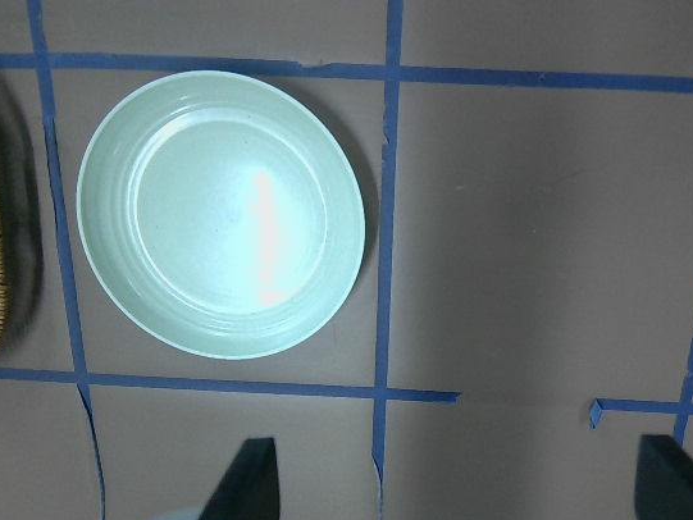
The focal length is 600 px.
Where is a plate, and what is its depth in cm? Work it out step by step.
Pixel: (220, 217)
Edges: (77, 215), (363, 215)
Span in the image = 363 - 77 = 286 px
True span ~ 19.5 cm
Distance = focal length * true span / span in the image = 600 * 19.5 / 286 = 40.9 cm
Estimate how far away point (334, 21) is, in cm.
38.9
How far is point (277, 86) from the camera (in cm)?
40.2
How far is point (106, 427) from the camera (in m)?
0.487
